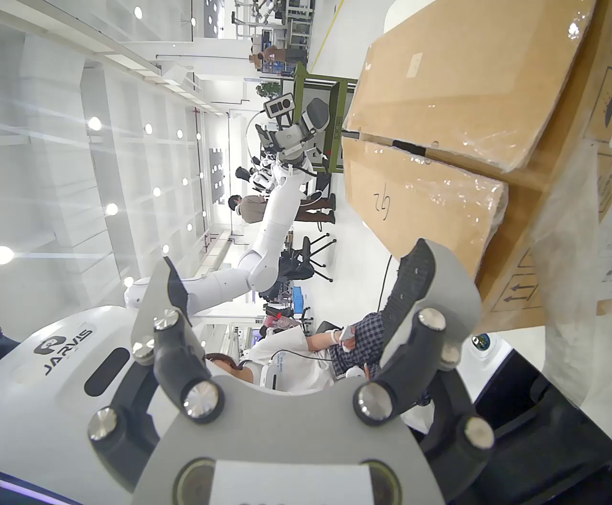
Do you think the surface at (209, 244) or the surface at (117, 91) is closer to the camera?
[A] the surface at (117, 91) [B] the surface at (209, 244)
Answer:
A
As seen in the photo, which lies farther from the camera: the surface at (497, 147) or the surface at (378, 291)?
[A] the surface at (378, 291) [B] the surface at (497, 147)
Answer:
A
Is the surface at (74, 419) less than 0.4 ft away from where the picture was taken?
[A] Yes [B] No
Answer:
B
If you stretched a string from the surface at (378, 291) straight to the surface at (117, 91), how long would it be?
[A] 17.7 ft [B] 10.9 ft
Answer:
A
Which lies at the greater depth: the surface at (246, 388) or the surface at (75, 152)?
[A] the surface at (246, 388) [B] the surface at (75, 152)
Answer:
B
